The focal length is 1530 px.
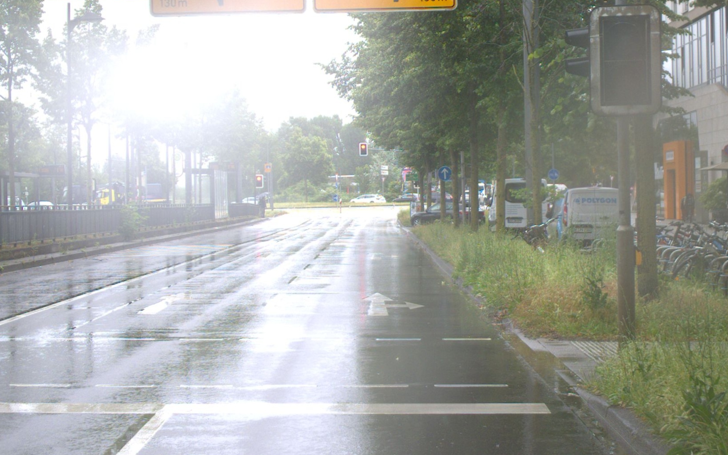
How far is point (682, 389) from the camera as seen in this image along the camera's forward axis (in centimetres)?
944

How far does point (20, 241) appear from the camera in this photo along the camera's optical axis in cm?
3397

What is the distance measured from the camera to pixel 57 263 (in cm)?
3386

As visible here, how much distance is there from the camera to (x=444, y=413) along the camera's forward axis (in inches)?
421

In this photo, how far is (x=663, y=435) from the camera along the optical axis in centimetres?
901

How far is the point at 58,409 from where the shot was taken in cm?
1097

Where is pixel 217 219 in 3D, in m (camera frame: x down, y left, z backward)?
(-0.35, 6.89, -71.98)

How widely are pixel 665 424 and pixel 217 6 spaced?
24.0 m

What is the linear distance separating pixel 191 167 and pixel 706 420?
6523cm

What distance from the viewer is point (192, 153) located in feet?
237

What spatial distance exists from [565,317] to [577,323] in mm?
318

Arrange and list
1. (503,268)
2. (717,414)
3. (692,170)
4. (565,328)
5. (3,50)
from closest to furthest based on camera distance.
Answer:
(717,414)
(565,328)
(503,268)
(3,50)
(692,170)

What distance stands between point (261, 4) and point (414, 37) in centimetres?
704

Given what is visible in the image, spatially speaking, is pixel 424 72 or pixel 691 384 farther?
pixel 424 72

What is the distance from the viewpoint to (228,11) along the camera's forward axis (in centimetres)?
3191

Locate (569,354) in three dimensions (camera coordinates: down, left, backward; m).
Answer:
(1.21, -1.97, -14.71)

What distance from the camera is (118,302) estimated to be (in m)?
32.0

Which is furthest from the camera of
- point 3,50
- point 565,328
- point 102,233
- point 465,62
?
point 102,233

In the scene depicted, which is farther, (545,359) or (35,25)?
(35,25)

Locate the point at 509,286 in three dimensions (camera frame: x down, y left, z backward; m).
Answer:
(0.80, -1.98, -20.90)

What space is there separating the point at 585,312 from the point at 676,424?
7.27m

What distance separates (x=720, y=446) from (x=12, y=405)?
5345 mm
